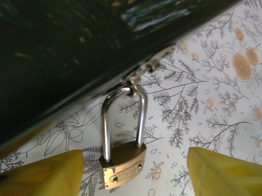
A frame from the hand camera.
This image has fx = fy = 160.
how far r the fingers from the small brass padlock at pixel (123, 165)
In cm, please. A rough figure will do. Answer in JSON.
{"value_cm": 1}
